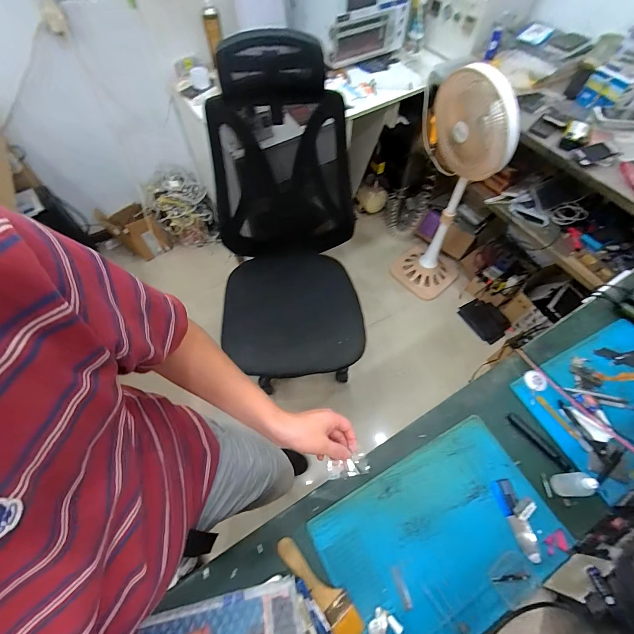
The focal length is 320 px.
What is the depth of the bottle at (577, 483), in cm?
55.0
